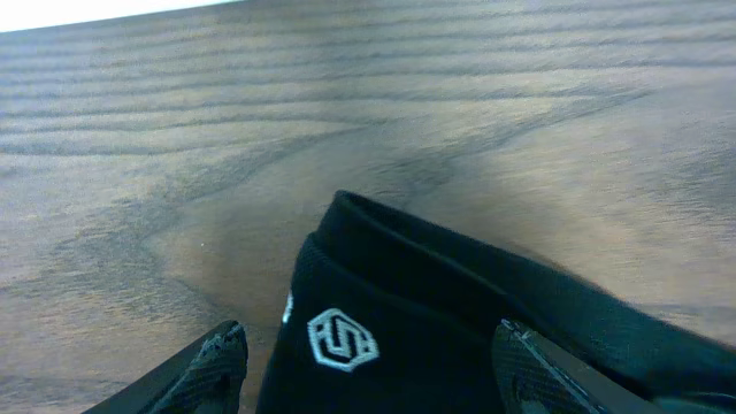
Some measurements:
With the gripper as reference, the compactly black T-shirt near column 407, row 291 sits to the right.
